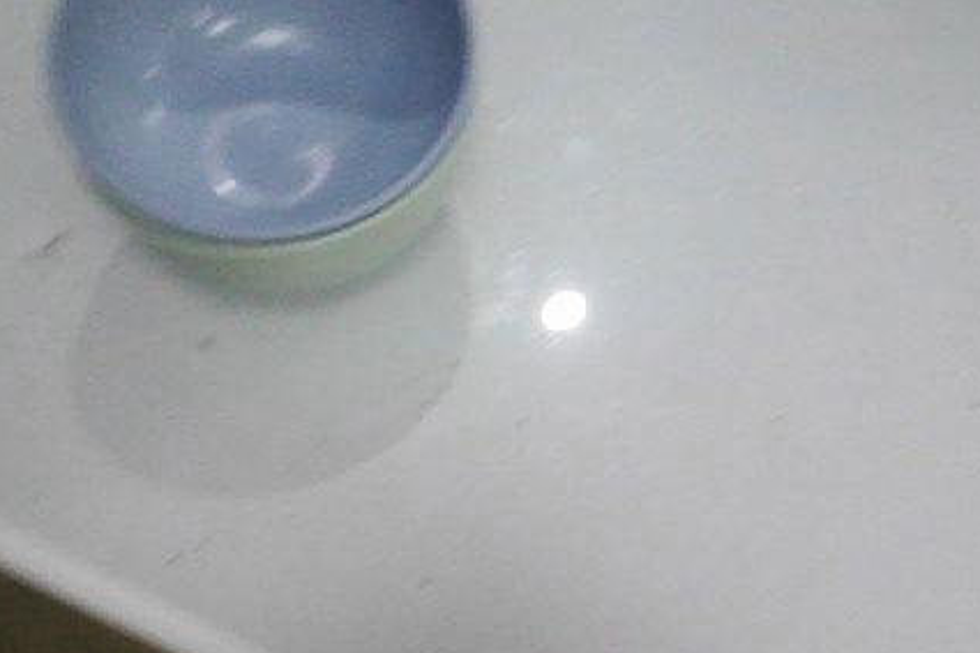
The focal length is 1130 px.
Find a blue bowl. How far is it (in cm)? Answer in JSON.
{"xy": [257, 79], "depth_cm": 43.1}
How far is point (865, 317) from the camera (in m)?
0.41
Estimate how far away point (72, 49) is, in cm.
37.2
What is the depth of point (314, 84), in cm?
43.0
